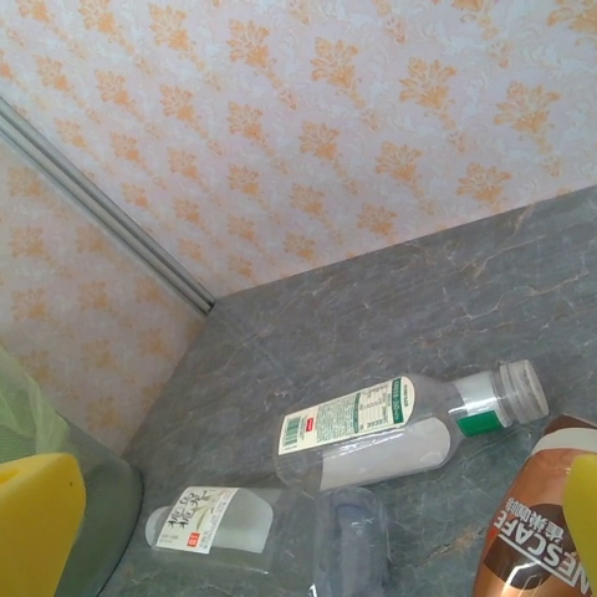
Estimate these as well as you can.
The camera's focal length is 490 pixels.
Question: Does nudging the brown bottle at 541,541 toward the left edge of the picture mean closing in on the white label at 213,522 sideways?
Answer: yes

Question: Want the brown bottle at 541,541 farther from the image centre? Push it from which side, left or right?
Answer: left

Question: If this photo were flipped upside down, would the brown bottle at 541,541 appear above the white-green bottle at 373,429?
Answer: yes

Question: Suppose a hand passes sideways just in front of the lens, blocking the white label at 213,522 earlier than the white-green bottle at 373,429. From which side, left or right, did it enter?
Answer: left

Question: If you moved straight from the lens to each object at the same pace, which trip, to the brown bottle at 541,541 or the white-green bottle at 373,429, would be quicker?
Answer: the brown bottle

Question: If they were matching objects, which would take up fewer pixels in this wrist-camera shot, the white label at 213,522 or the brown bottle at 541,541?
Answer: the white label

